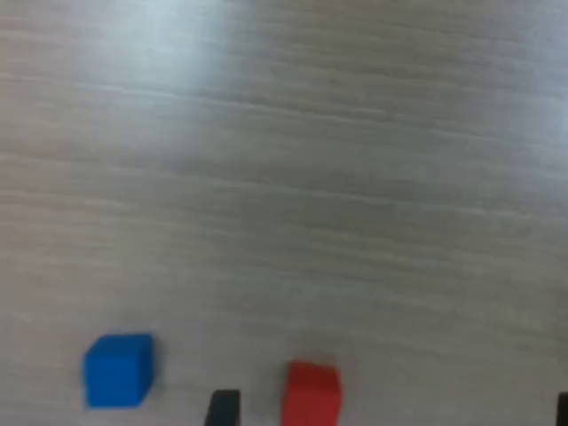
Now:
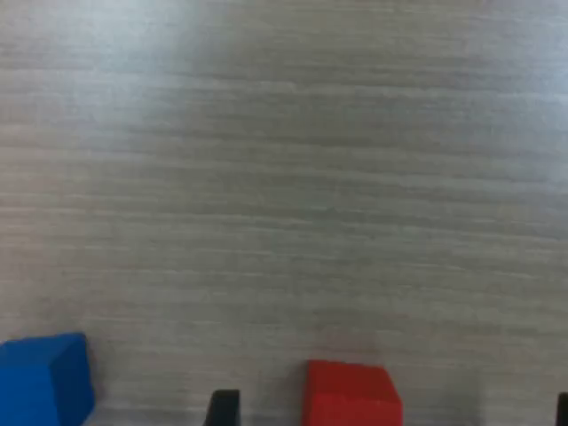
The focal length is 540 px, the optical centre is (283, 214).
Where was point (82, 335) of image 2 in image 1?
[149, 336]
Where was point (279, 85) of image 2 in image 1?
[285, 188]
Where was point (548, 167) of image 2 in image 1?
[453, 253]
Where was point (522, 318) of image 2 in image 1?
[429, 345]
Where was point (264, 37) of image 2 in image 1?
[278, 157]
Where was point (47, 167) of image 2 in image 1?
[133, 228]
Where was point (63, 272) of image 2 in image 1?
[138, 295]
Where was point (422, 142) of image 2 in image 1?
[374, 231]
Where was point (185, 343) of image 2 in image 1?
[213, 346]
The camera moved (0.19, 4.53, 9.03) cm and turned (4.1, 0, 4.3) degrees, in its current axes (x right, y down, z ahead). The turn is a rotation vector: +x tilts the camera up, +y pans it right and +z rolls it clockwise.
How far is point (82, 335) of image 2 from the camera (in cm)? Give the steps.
Same point in image 1: (149, 336)
Lens distortion: small
Without the rotation = (149, 336) rotated by (-4.1, 0, -4.3) degrees = (158, 387)
Disparity in x = 158 − 82 = 76 px
Pixels from centre = 158 − 283 = -125 px
Depth = (focal length × move right − pixels from centre × move ahead) ÷ disparity = (540 × 0.19 − (-125) × 9.03) ÷ 76 = (102.6 − (-1128.75)) ÷ 76 = 1231.35 ÷ 76 = 16.2 cm
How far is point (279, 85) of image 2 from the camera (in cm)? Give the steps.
Same point in image 1: (285, 188)
Lens distortion: small
Without the rotation = (285, 188) rotated by (-4.1, 0, -4.3) degrees = (284, 227)
Disparity in y = 227 − 85 = 142 px
Pixels from centre = 227 − 214 = 13 px
Depth = (focal length × move down − pixels from centre × move ahead) ÷ disparity = (540 × 4.53 − 13 × 9.03) ÷ 142 = (2446.2 − 117.39) ÷ 142 = 2328.81 ÷ 142 = 16.4 cm
